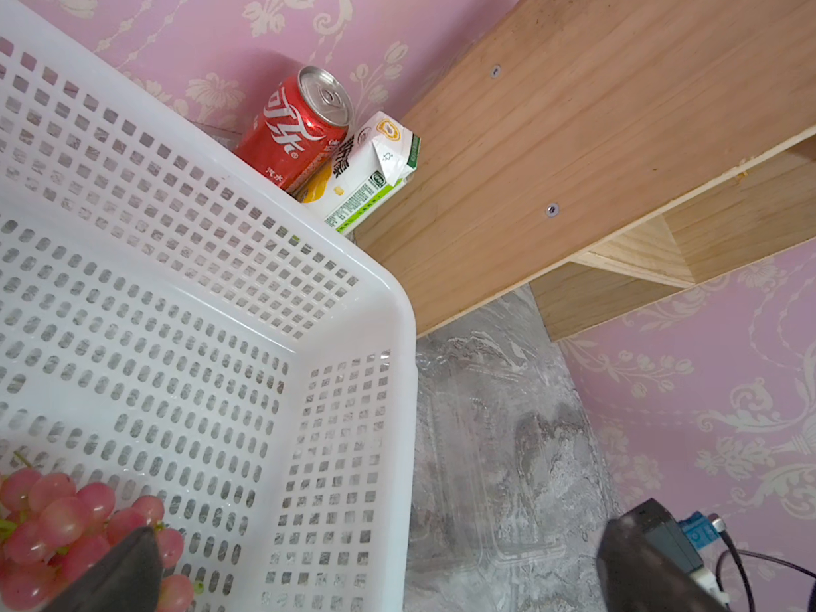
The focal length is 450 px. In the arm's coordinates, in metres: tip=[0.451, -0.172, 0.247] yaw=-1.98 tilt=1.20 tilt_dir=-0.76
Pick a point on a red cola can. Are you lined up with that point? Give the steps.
Red cola can: pixel (295, 133)
Going straight down, the gripper lands at: (95, 588)
Offset right in the image ≈ 0.028 m
Offset up in the image ≈ 0.285 m
Image right, in the arm's axes = (cos(yaw), sin(yaw)) = (cos(-1.98), sin(-1.98)) = (-0.398, -0.917)
Image up, in the arm's axes = (-sin(yaw), cos(yaw)) = (0.917, -0.398)
Move = offset right · image right + offset up · image up = 0.028 · (-0.398, -0.917) + 0.285 · (0.917, -0.398) = (0.250, -0.139) m
Target = tip + move = (0.451, -0.172) + (0.250, -0.139) = (0.701, -0.311) m
Distance to move = √(0.250² + (-0.139)²) = 0.286 m
Lined up (within 0.02 m)? 0.286 ≥ 0.02, so no
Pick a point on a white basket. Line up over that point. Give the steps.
White basket: pixel (158, 334)
Going straight down, the gripper lands at: (95, 588)
Offset right in the image ≈ -0.008 m, after correcting for the viewing angle (in raw pixels, the point is right of the landing spot)
Offset up in the image ≈ 0.138 m
Image right, in the arm's axes = (cos(yaw), sin(yaw)) = (cos(-1.98), sin(-1.98)) = (-0.398, -0.917)
Image up, in the arm's axes = (-sin(yaw), cos(yaw)) = (0.917, -0.398)
Move = offset right · image right + offset up · image up = -0.008 · (-0.398, -0.917) + 0.138 · (0.917, -0.398) = (0.130, -0.048) m
Target = tip + move = (0.451, -0.172) + (0.130, -0.048) = (0.581, -0.220) m
Distance to move = √(0.130² + (-0.048)²) = 0.139 m
Already lined up (within 0.02 m)? 0.139 ≥ 0.02, so no
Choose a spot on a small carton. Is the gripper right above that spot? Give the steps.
Small carton: pixel (370, 166)
Going straight down, the gripper lands at: (95, 588)
Offset right in the image ≈ 0.085 m
Offset up in the image ≈ 0.270 m
Image right, in the arm's axes = (cos(yaw), sin(yaw)) = (cos(-1.98), sin(-1.98)) = (-0.398, -0.917)
Image up, in the arm's axes = (-sin(yaw), cos(yaw)) = (0.917, -0.398)
Move = offset right · image right + offset up · image up = 0.085 · (-0.398, -0.917) + 0.270 · (0.917, -0.398) = (0.214, -0.185) m
Target = tip + move = (0.451, -0.172) + (0.214, -0.185) = (0.665, -0.357) m
Distance to move = √(0.214² + (-0.185)²) = 0.283 m
Lined up (within 0.02 m)? 0.283 ≥ 0.02, so no
